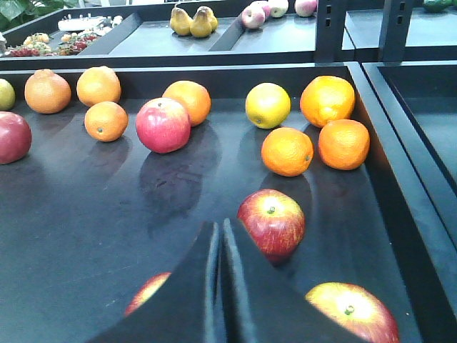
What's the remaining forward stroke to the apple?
204 mm
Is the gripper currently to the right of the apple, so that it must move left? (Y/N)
N
